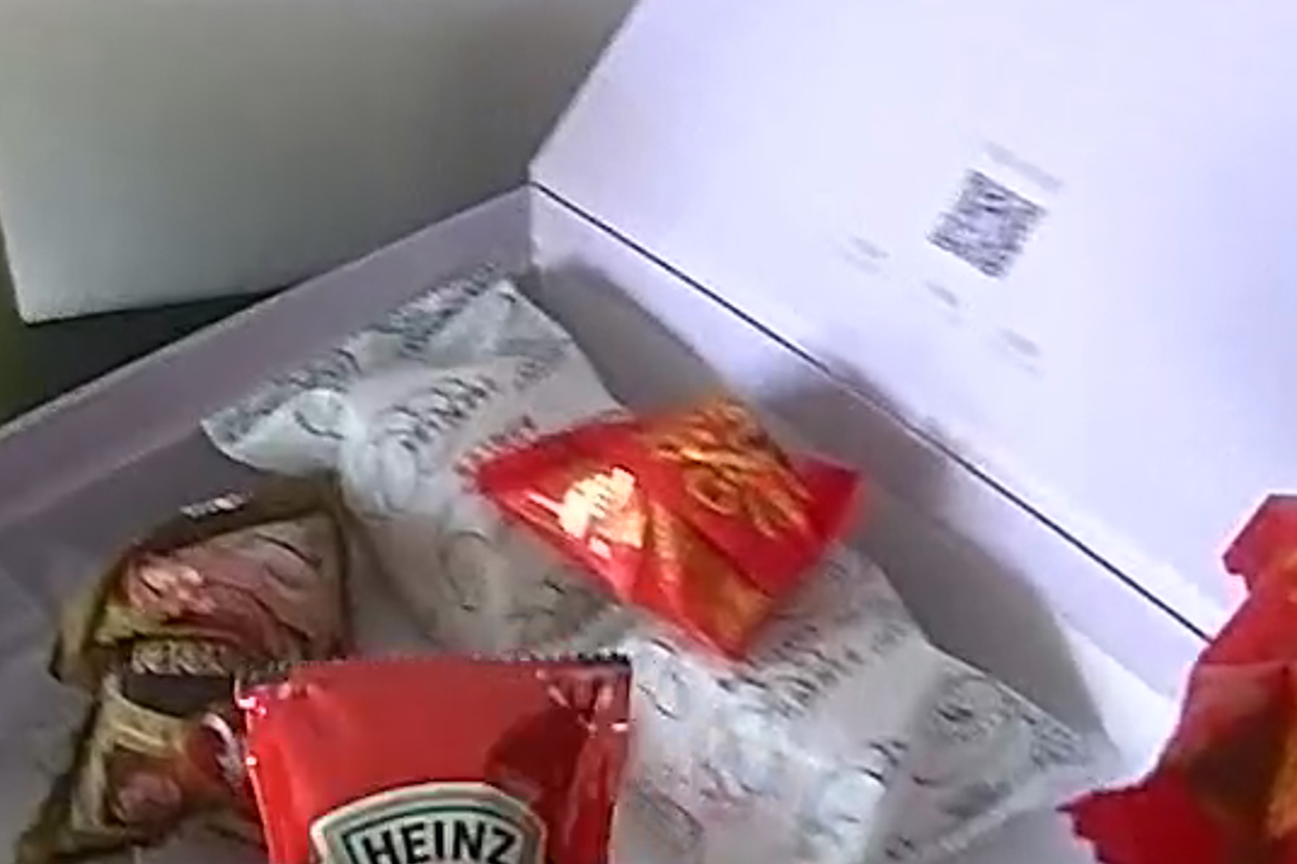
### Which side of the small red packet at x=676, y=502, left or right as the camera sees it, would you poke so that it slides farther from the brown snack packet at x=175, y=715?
Left

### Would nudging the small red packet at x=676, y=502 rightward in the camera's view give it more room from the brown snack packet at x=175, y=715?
Yes

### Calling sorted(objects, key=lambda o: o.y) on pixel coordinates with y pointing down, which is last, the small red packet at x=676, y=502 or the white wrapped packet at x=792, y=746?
The white wrapped packet

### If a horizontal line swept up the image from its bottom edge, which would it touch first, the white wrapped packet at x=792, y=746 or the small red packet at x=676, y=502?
The white wrapped packet

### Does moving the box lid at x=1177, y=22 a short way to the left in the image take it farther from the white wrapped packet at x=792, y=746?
No

